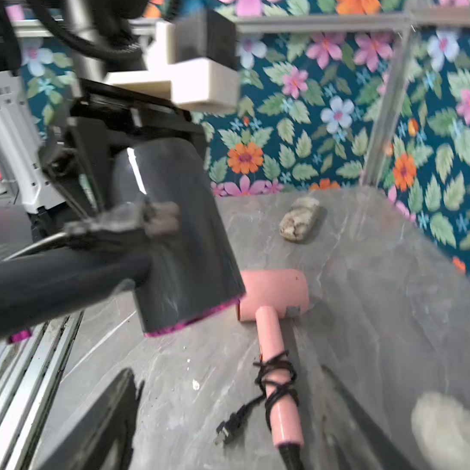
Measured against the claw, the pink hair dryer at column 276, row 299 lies right.
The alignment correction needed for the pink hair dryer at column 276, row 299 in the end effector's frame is 3.6 in to the right and 8.6 in down.
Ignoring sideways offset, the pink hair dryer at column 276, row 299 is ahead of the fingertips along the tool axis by 11.4 in.
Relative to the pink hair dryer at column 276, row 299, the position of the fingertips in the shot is lower.
